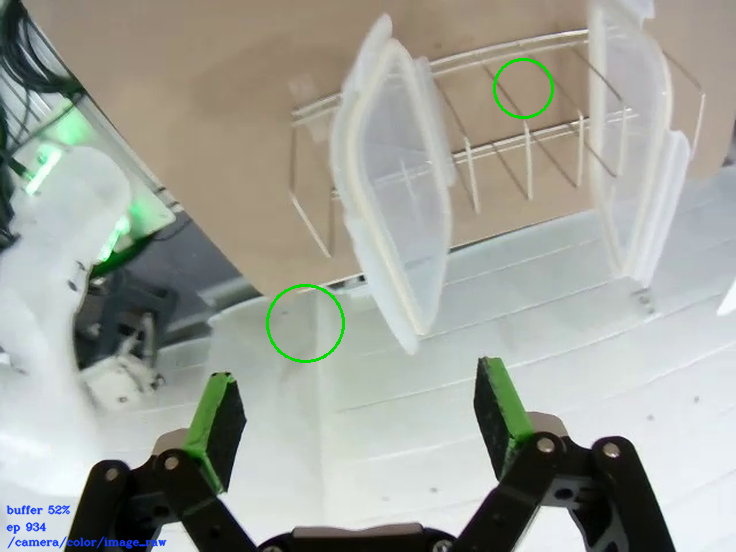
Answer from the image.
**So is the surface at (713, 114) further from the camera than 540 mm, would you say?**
No.

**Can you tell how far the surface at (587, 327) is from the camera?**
Around 1307 mm.

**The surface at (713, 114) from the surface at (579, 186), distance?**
Somewhere around 182 mm.

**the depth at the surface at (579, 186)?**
Roughly 381 mm.

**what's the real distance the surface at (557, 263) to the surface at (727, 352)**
About 731 mm apart.

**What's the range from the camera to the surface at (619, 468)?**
Maybe 81 mm.

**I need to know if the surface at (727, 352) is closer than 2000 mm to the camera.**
Yes.

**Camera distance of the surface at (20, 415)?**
Close to 368 mm.

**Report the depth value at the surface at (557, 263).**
Its depth is about 1476 mm.

